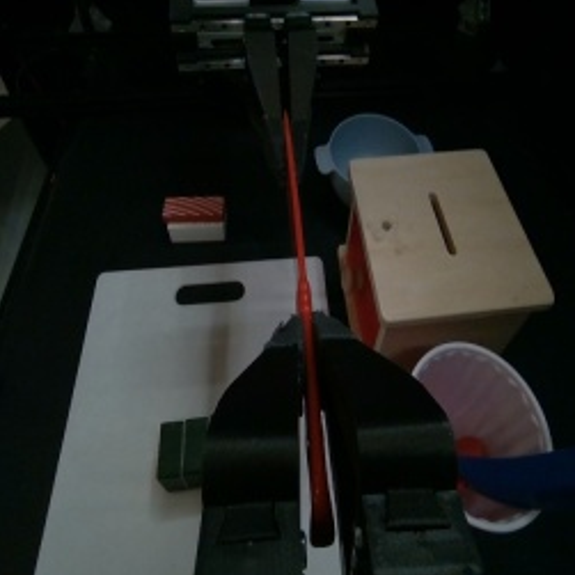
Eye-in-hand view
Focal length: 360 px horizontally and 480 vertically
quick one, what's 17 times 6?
17 times 6 is 102.
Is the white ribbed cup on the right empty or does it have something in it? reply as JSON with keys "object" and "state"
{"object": "white ribbed cup", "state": "has something in it"}
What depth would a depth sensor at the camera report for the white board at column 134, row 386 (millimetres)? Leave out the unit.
358
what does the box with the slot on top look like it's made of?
It looks like it's made of light-coloured wood.
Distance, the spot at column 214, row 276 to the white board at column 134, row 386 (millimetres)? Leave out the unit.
124
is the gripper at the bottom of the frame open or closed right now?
It's closed on a thin red stick-like object.
